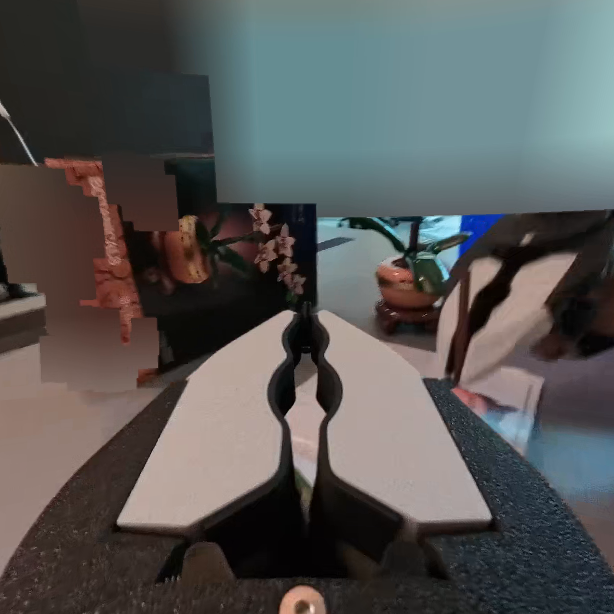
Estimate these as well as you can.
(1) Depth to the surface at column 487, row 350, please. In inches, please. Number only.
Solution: 8.1
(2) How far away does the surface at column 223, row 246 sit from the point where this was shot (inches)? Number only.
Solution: 15.4
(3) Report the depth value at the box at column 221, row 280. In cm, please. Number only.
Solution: 39.9
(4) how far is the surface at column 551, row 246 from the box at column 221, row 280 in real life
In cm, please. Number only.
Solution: 28.3
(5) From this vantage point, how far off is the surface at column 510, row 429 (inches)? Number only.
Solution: 11.0
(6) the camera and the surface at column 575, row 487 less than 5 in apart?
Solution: No
